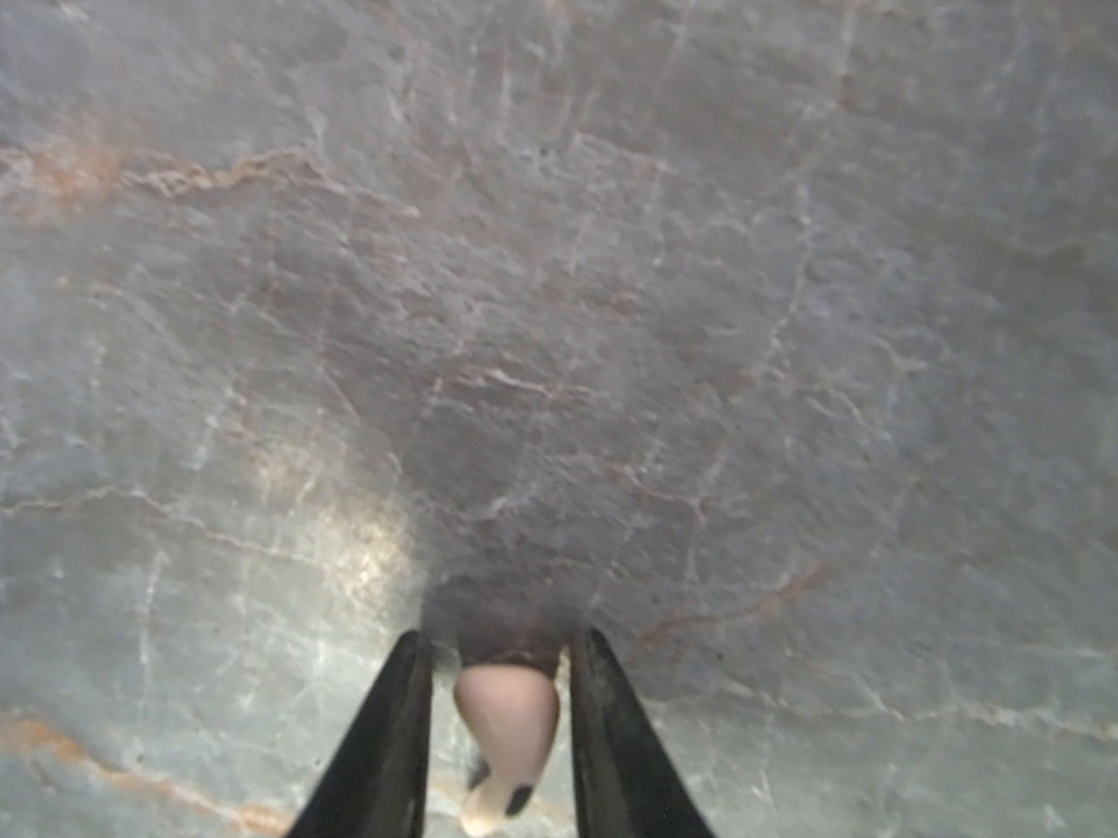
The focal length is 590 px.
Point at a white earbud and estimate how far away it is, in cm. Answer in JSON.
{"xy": [504, 696], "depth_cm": 9.1}
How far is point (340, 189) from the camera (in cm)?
8.6
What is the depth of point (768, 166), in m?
0.079
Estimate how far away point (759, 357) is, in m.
0.084
